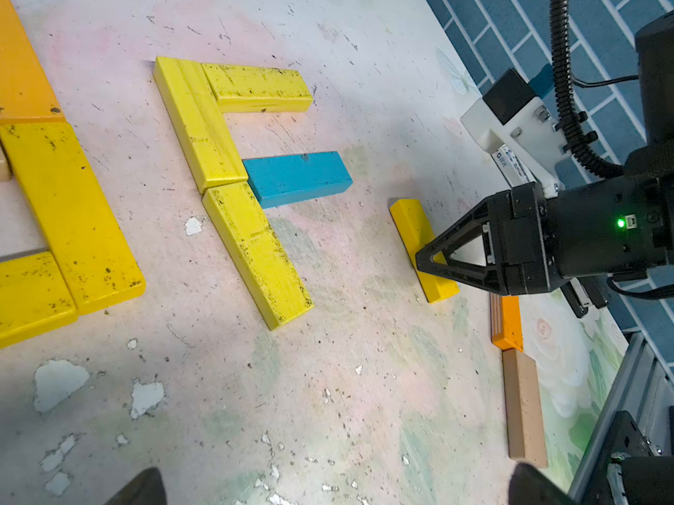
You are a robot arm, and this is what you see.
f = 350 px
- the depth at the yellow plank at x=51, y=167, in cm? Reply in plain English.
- Looking through the camera, the yellow plank at x=51, y=167 is about 16.7 centimetres away.
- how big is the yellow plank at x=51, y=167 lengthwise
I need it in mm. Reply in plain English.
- In the real world, the longest dimension of the yellow plank at x=51, y=167 is about 91 millimetres.
